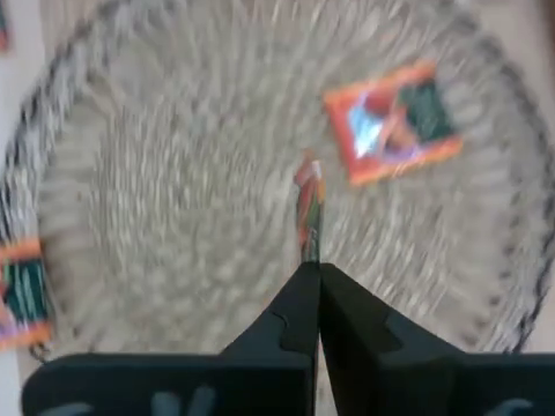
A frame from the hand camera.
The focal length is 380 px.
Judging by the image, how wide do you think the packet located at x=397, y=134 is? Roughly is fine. 0.08 m
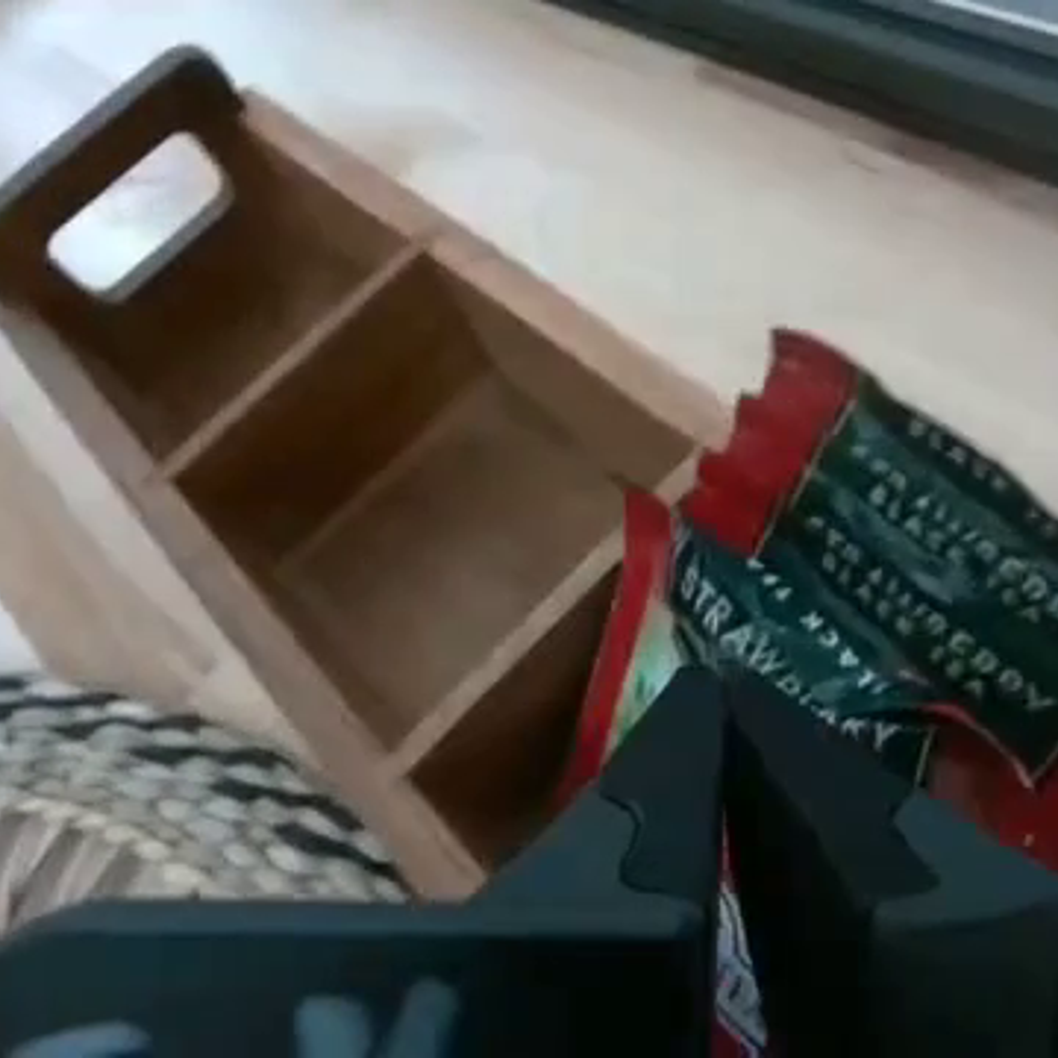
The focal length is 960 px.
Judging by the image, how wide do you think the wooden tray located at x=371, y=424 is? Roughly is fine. 0.08 m
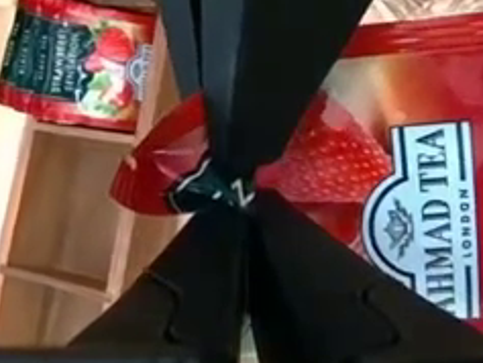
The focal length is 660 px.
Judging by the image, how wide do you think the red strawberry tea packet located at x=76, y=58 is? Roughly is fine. 0.07 m
